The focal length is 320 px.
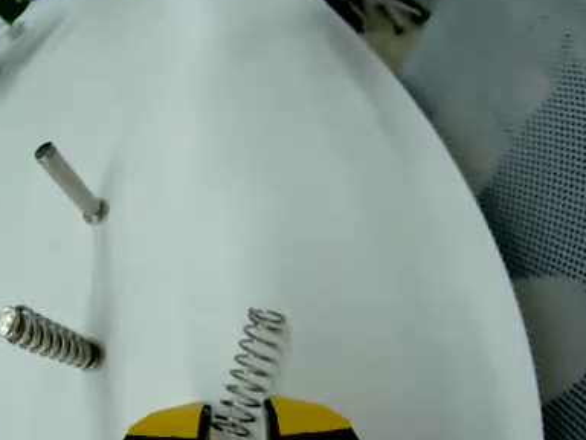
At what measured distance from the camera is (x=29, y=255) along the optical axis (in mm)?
151

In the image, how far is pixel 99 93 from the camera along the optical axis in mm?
240

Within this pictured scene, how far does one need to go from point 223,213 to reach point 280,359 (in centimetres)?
7.9

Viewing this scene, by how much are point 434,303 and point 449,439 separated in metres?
0.062

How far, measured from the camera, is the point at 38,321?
0.285ft

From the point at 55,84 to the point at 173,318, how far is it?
0.318 metres

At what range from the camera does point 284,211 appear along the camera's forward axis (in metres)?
0.163

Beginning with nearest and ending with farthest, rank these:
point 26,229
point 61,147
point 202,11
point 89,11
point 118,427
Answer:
point 118,427, point 26,229, point 61,147, point 202,11, point 89,11

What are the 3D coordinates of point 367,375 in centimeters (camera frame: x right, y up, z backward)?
(3.3, -6.2, -12.1)

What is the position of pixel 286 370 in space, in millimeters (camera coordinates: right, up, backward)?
(-1, -61, -122)

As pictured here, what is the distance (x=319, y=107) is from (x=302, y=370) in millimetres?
161

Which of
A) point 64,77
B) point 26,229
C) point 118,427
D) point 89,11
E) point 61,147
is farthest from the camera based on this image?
point 89,11

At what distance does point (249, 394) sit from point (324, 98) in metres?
0.186

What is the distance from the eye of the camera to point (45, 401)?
0.347ft

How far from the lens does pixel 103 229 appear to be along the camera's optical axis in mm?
160

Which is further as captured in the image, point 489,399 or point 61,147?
point 61,147

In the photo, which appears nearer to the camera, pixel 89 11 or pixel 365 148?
pixel 365 148

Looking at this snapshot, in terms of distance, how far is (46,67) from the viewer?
0.303 metres

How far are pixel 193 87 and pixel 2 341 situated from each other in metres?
0.223

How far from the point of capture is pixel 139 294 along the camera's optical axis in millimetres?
139

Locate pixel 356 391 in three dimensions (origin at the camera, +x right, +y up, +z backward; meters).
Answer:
(0.028, -0.068, -0.117)

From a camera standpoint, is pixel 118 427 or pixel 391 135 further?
pixel 391 135

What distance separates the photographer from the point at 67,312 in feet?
0.436
